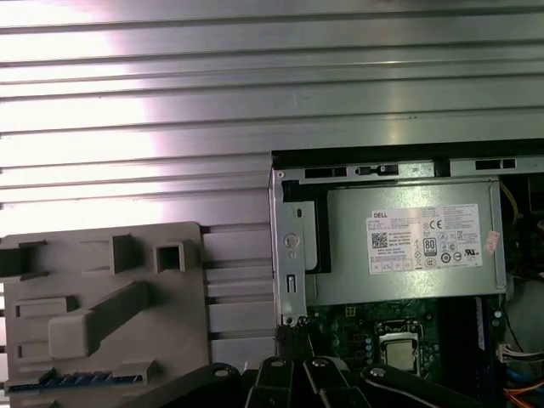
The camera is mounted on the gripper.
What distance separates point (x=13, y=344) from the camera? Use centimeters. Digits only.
36.4
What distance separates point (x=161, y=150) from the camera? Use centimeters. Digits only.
37.9
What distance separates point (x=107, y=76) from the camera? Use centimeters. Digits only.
38.1
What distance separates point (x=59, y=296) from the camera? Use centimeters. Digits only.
36.4
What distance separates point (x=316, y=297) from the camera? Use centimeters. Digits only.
22.1
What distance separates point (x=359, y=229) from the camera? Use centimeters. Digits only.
22.3
